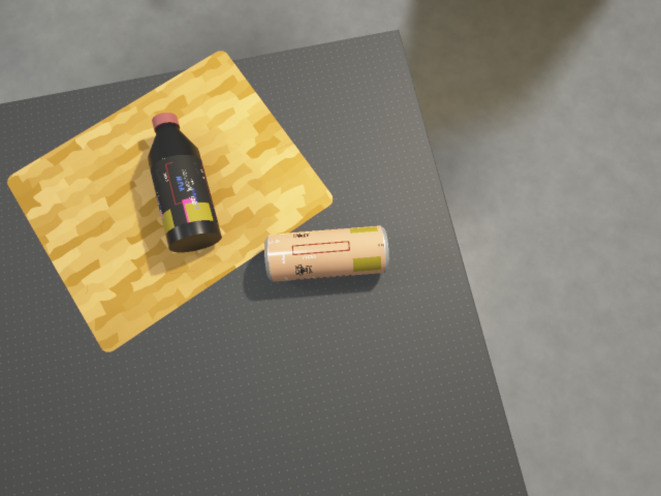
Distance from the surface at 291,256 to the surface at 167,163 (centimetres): 17
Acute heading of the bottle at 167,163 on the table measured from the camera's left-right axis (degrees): 73
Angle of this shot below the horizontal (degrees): 77
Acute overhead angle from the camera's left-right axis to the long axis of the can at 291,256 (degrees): 5
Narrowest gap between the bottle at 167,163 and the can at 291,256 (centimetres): 5
